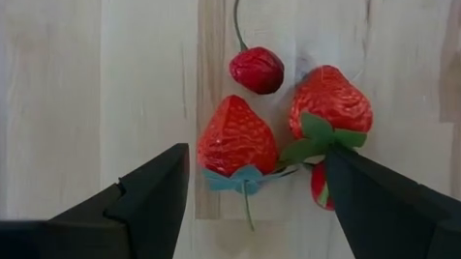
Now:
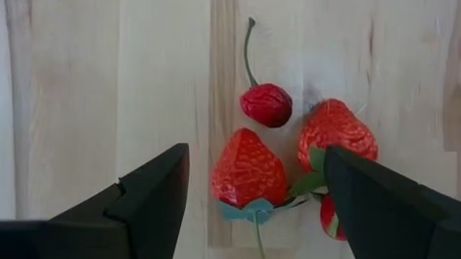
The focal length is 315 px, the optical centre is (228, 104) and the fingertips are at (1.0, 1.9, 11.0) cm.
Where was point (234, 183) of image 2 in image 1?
[221, 150]
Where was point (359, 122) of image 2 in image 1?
[354, 88]
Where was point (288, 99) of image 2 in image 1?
[279, 63]
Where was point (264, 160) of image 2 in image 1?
[254, 127]
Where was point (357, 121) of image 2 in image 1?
[352, 87]
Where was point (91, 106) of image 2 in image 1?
[72, 74]
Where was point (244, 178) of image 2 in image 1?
[232, 145]
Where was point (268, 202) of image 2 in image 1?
[257, 169]
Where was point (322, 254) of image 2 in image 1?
[312, 225]
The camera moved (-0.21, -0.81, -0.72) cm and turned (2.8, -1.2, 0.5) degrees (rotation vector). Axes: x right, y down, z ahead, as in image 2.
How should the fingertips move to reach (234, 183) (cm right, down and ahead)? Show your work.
In image 1: (221, 150)
Lens distortion: small
With the camera's turn undone = (221, 150) rotated by (-2.8, 1.2, -0.5) degrees = (228, 166)
Parallax in y = 166 - 183 = -17 px
Pixels from centre = 166 - 104 = 62 px
Depth = (focal length * move down - pixels from centre * move ahead) / parallax = (315 * (-0.81) - 62 * (-0.72)) / (-17) = (-255.15 - (-44.64)) / (-17) = -210.51 / (-17) = 12.4 cm
Right of the camera = (x - centre x) * depth / focal length = (234 - 228) * 12.4 / 315 = 0.2 cm
Down from the camera = (y - centre y) * depth / focal length = (183 - 104) * 12.4 / 315 = 3.1 cm
From the fingertips = (right, down, depth) - fingertips = (0.2, 3.1, 12.4) - (1.0, 1.9, 11.0) = (-0.8, 1.2, 1.4) cm
If I closed now, would that point be between the fingertips? maybe
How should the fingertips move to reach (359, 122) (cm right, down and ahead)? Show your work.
In image 1: (354, 88)
Lens distortion: small
With the camera's turn undone = (354, 88) rotated by (-2.8, 1.2, -0.5) degrees = (361, 102)
Parallax in y = 102 - 122 = -20 px
Pixels from centre = 102 - 104 = -2 px
Depth = (focal length * move down - pixels from centre * move ahead) / parallax = (315 * (-0.81) - (-2) * (-0.72)) / (-20) = (-255.15 - 1.44) / (-20) = -256.59 / (-20) = 12.8 cm
Right of the camera = (x - centre x) * depth / focal length = (359 - 228) * 12.8 / 315 = 5.3 cm
Down from the camera = (y - centre y) * depth / focal length = (122 - 104) * 12.8 / 315 = 0.7 cm
From the fingertips = (right, down, depth) - fingertips = (5.3, 0.7, 12.8) - (1.0, 1.9, 11.0) = (4.3, -1.2, 1.8) cm
If I closed now, would that point be between the fingertips? no
